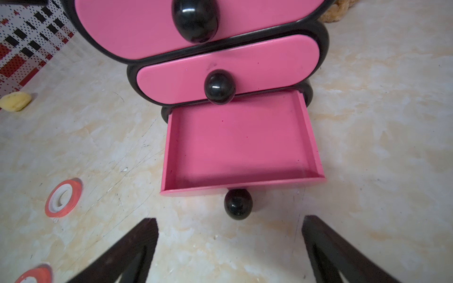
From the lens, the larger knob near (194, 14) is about 4 inches away.
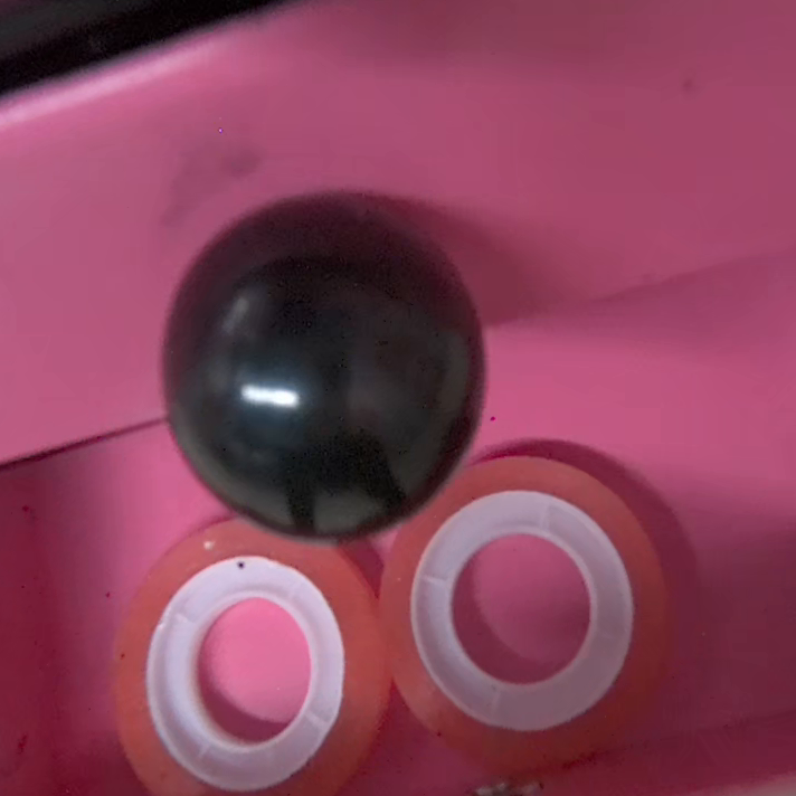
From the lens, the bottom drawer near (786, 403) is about 5 inches away.
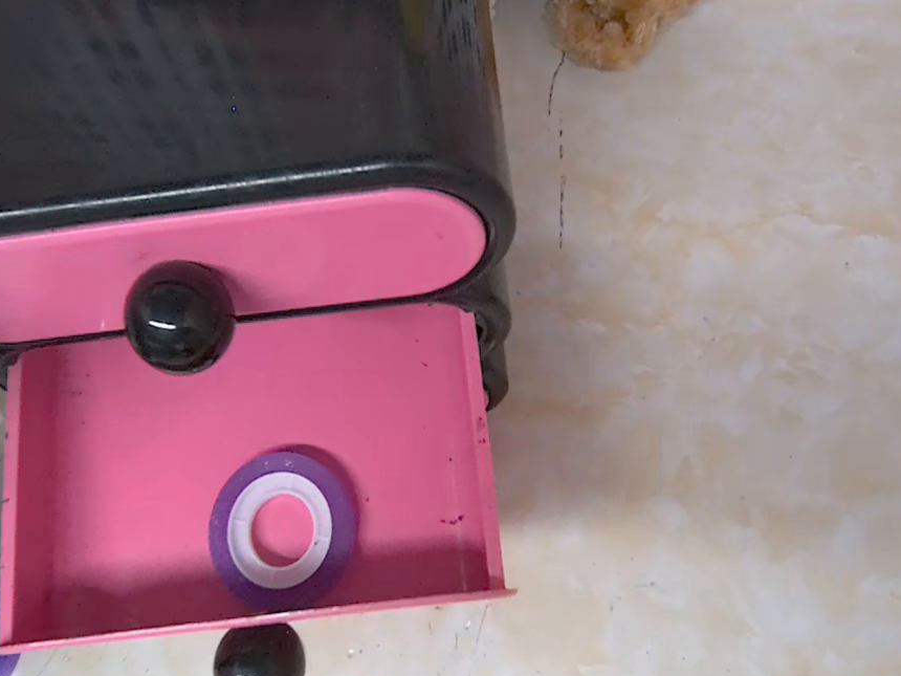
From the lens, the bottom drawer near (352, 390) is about 11 inches away.
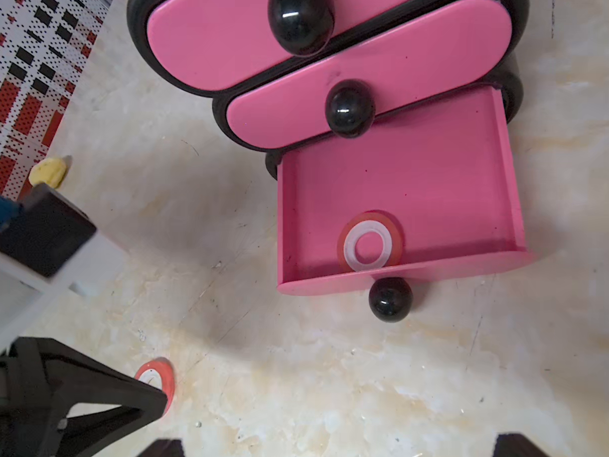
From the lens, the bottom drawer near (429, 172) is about 11 inches away.
